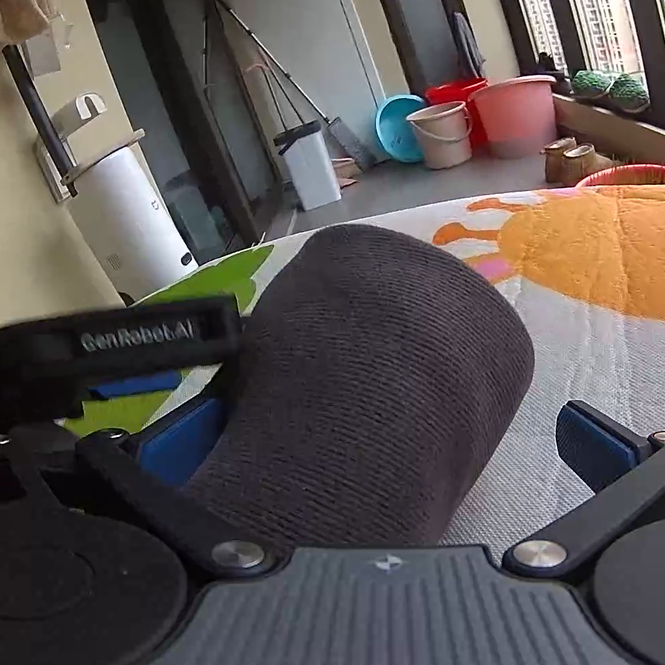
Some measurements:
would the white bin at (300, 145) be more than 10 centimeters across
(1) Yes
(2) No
(1)
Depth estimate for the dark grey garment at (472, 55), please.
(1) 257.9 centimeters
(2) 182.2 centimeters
(1)
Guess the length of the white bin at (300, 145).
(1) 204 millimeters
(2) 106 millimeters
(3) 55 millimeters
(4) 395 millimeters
(4)
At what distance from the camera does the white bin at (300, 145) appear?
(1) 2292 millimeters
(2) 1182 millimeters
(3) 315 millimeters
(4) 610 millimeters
(1)
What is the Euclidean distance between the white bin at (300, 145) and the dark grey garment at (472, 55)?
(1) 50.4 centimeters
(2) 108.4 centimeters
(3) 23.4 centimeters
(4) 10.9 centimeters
(2)
